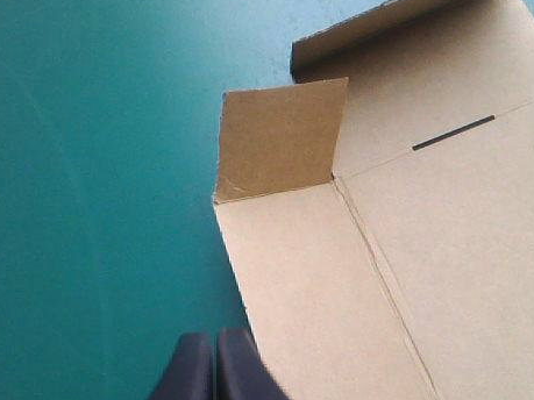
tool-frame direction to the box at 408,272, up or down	down
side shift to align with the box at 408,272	13.9 cm right
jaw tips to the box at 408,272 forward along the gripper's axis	25.5 cm
